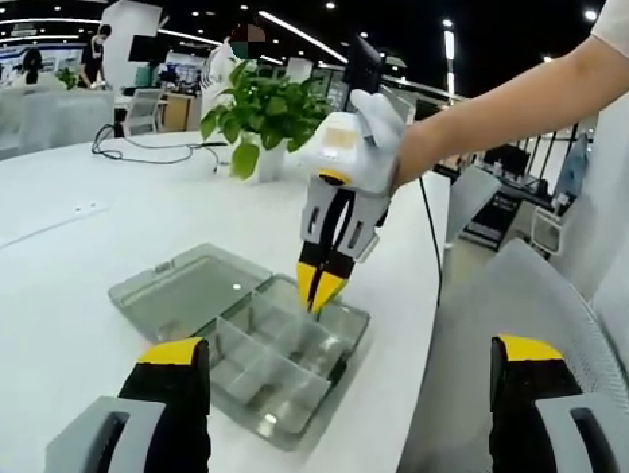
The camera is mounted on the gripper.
the spot at (462, 11) to the box at (235, 341) depth separation: 2.355 m
straight-line distance the spot at (354, 80) to the spot at (477, 255): 1.962 m
depth diff the spot at (354, 80) - the spot at (482, 119): 1.643 m
range to the spot at (252, 225): 0.505 m
viewer distance to the spot at (424, 316): 0.365 m
